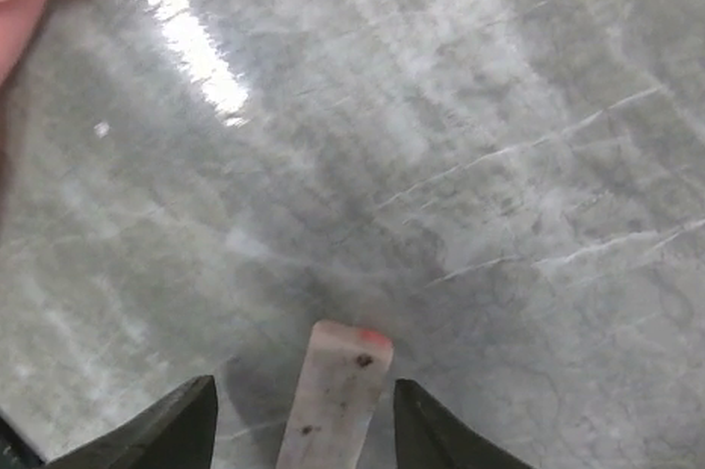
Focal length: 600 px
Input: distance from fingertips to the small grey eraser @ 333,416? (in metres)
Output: 0.010 m
